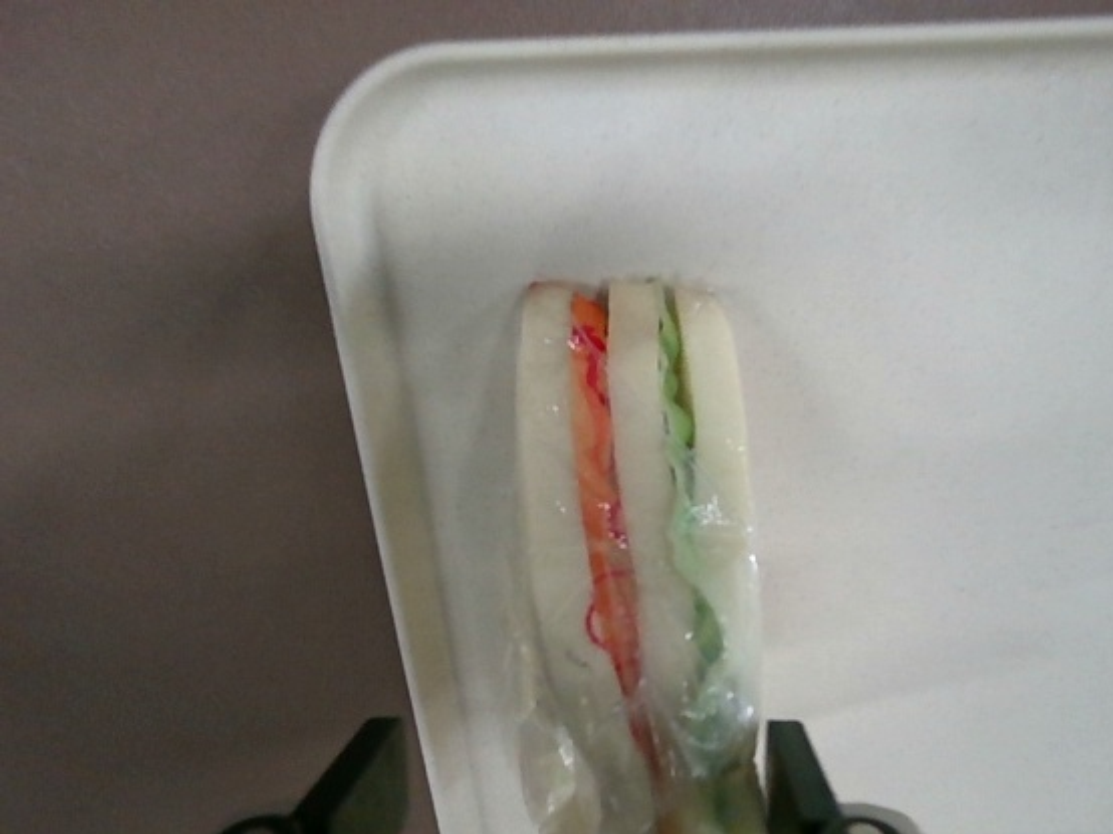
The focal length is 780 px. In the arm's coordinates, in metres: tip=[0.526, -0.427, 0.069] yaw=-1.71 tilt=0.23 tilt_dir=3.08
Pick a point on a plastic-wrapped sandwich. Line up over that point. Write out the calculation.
Plastic-wrapped sandwich: pixel (639, 603)
Where the gripper would land: (590, 742)
Offset right in the picture ≈ 0.010 m
Offset up in the picture ≈ 0.034 m
Picture right, in the arm's axes = (cos(yaw), sin(yaw)) = (cos(-1.71), sin(-1.71)) = (-0.139, -0.990)
Picture up, in the arm's axes = (-sin(yaw), cos(yaw)) = (0.990, -0.139)
Move = offset right · picture right + offset up · picture up = 0.010 · (-0.139, -0.990) + 0.034 · (0.990, -0.139) = (0.032, -0.015) m
Target = tip + move = (0.526, -0.427) + (0.032, -0.015) = (0.558, -0.442) m
Length of the move = √(0.032² + (-0.015)²) = 0.035 m
Already lined up (within 0.02 m)? 0.035 ≥ 0.02, so no
